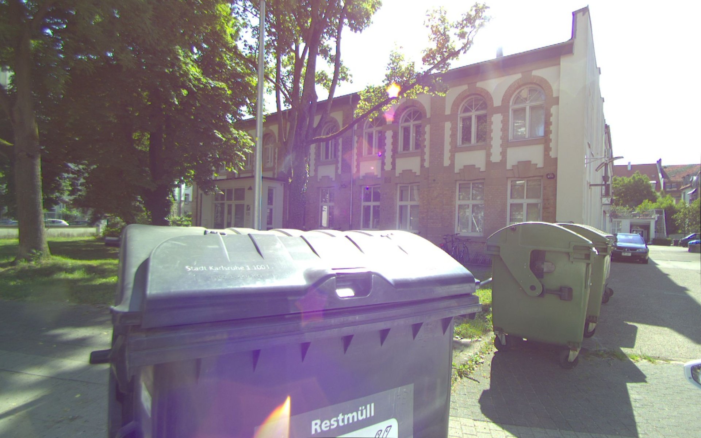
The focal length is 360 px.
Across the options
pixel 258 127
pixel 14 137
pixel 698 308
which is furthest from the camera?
pixel 14 137

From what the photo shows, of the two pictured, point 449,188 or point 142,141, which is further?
point 142,141

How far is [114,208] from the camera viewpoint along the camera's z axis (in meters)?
12.8

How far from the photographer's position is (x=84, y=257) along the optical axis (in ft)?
32.2

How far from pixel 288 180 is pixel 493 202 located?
8.05 m

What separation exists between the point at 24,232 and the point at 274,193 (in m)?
13.4

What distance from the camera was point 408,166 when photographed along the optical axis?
16.7 metres

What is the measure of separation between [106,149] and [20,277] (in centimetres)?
953

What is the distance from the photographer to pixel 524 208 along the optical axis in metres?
13.9

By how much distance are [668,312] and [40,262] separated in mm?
12565

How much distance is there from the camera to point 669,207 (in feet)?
204

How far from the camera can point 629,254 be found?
17370 millimetres

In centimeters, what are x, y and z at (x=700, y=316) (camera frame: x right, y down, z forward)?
(568, 149, 588)

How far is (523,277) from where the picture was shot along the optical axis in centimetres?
379

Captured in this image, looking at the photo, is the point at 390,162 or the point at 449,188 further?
the point at 390,162

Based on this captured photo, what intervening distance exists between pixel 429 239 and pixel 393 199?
2.64 meters

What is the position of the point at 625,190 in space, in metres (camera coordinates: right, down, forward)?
(60.64, -6.68, 79.95)

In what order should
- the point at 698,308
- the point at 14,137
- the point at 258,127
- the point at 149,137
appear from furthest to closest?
the point at 149,137, the point at 14,137, the point at 698,308, the point at 258,127

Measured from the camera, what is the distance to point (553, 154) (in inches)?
515

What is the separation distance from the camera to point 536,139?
13.4 m

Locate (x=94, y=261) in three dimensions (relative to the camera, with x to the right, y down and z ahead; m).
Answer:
(-6.58, 0.96, 9.15)

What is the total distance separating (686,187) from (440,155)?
87.4 m

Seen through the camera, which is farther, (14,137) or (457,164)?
(457,164)
